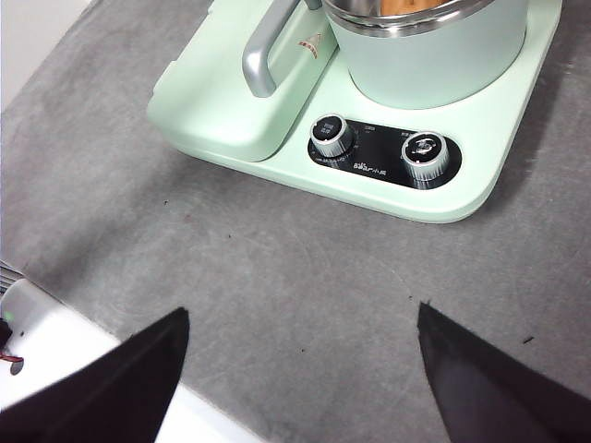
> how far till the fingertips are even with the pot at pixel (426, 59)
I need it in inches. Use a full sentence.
Along where the gripper points, the separation between its tips and the pot at pixel (426, 59) is 8.8 inches.
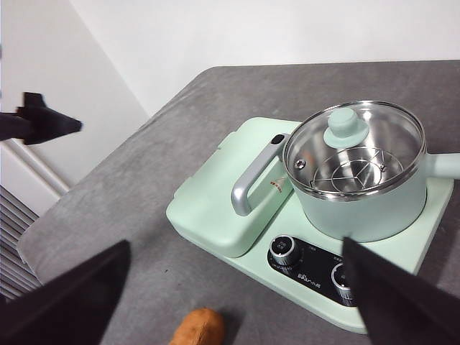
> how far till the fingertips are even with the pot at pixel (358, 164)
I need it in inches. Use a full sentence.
Along where the gripper points, the separation between its tips and the pot at pixel (358, 164) is 9.8 inches.
